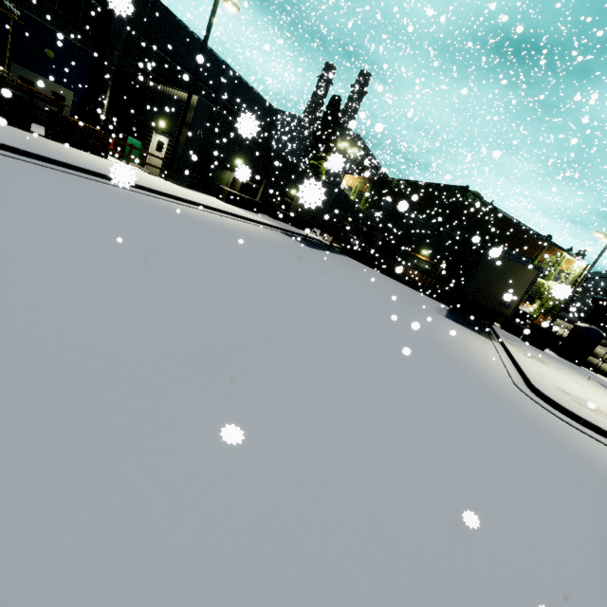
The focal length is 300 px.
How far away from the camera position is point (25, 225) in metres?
4.93

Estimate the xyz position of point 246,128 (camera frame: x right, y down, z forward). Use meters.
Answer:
(-0.38, -1.17, 2.03)

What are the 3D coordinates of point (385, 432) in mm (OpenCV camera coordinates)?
(1037, 1625, 3838)

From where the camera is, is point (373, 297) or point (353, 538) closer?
point (353, 538)

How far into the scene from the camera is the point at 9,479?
1.75 meters

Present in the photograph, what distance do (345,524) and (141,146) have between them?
2338 centimetres

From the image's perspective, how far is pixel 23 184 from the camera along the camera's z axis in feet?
22.5

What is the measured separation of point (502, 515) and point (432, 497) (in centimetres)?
93

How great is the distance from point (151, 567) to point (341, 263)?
19.0 metres

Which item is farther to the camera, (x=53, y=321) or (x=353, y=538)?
(x=53, y=321)

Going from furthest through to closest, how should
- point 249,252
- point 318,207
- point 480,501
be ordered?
point 318,207 → point 249,252 → point 480,501

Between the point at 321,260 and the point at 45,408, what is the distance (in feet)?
49.6

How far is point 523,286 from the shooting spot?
49.8ft

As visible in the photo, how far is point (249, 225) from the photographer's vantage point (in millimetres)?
17734

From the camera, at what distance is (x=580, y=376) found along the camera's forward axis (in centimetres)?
1603

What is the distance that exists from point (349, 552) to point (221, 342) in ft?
8.94

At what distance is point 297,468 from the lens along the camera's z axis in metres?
2.70

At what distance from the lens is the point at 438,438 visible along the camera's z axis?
425 cm

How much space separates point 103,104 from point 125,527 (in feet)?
83.5

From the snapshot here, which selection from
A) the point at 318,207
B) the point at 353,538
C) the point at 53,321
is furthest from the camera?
the point at 318,207

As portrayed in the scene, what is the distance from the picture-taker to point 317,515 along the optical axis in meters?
2.36

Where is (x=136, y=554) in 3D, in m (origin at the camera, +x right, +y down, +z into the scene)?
(-0.92, 1.39, 1.68)

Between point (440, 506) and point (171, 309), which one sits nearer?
point (440, 506)
